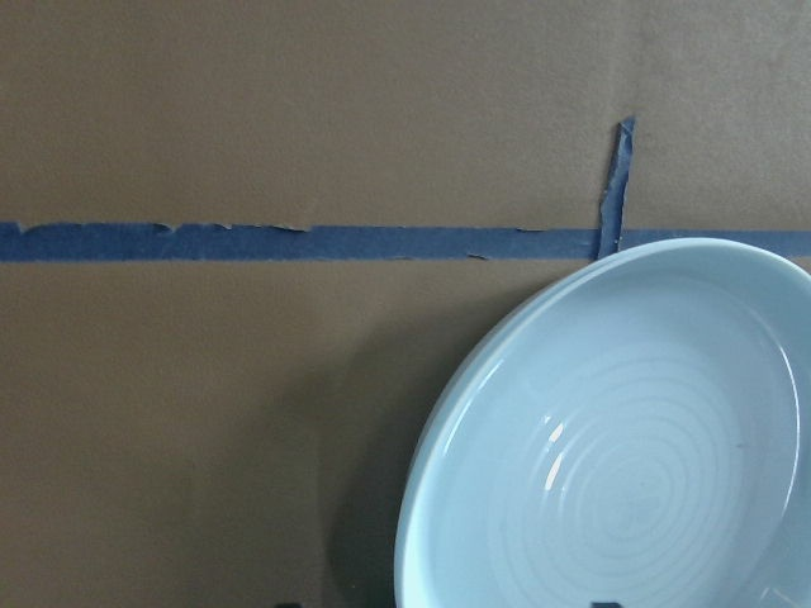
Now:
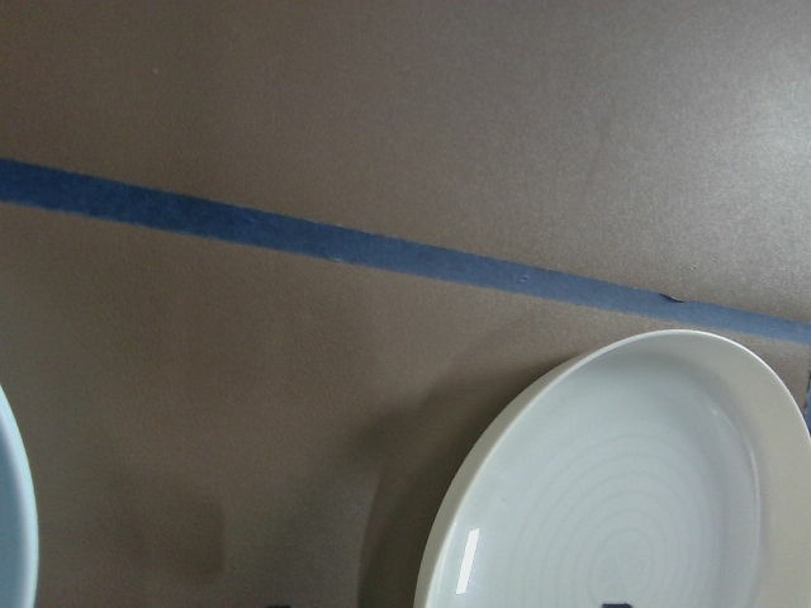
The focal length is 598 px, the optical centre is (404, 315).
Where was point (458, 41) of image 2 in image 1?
out of view
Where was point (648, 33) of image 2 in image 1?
out of view
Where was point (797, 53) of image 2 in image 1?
out of view
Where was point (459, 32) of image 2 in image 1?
out of view
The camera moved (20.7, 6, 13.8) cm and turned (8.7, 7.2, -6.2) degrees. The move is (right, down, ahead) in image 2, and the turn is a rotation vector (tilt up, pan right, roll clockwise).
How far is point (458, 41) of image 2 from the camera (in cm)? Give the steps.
Match in image 1: out of view, so can't triangulate
Depth by eye ≈ 17.3 cm
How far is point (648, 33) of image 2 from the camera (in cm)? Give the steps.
Match in image 1: out of view, so can't triangulate
Depth by eye ≈ 20.4 cm
